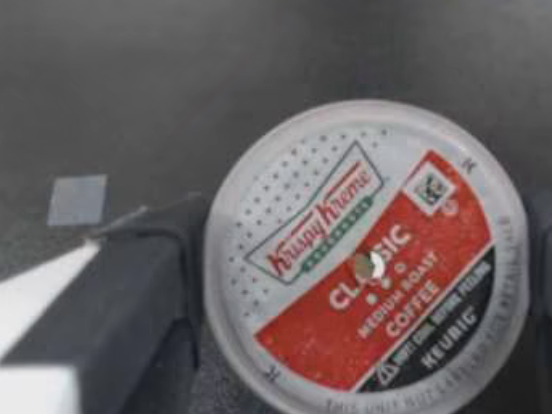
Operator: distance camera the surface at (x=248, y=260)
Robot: 118 mm
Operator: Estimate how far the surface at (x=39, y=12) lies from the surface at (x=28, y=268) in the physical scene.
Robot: 130 mm
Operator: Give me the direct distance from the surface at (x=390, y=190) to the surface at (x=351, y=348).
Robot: 18 mm
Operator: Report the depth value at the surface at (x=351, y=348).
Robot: 116 mm
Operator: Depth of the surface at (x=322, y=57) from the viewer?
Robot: 392 mm
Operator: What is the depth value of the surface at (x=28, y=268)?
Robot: 343 mm
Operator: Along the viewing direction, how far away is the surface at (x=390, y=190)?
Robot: 115 mm
